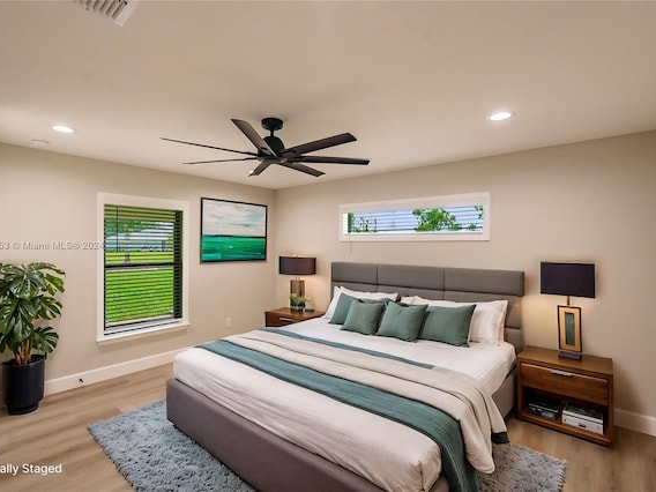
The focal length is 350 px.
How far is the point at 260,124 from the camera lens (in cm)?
277

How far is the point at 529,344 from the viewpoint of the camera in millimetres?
3521

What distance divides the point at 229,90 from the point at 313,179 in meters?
2.92

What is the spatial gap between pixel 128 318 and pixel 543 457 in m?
4.47

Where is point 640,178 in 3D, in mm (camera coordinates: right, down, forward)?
(2654, -573, 3005)

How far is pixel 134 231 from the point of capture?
434 centimetres

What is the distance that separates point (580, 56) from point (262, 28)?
161 cm

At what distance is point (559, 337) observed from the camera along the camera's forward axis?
3.20m

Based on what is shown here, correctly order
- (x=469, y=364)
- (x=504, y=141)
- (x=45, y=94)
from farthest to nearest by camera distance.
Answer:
(x=504, y=141) > (x=469, y=364) > (x=45, y=94)

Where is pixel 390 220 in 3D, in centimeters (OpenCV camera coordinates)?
(83, -34, 467)

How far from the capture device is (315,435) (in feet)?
6.30

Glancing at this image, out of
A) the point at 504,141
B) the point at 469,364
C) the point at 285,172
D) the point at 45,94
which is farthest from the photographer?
the point at 285,172

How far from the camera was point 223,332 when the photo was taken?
523cm

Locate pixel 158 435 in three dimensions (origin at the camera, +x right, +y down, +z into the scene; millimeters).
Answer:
(-1367, 1535, 2828)

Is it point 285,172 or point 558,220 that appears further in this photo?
point 285,172

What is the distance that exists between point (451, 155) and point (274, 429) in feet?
10.3

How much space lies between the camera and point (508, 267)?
3.68 metres

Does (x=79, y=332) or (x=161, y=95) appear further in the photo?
(x=79, y=332)

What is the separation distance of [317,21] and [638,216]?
10.3 feet

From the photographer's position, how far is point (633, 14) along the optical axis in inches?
59.0

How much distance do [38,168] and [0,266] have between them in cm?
105

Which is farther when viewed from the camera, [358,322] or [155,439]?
[358,322]

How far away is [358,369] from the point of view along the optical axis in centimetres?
255
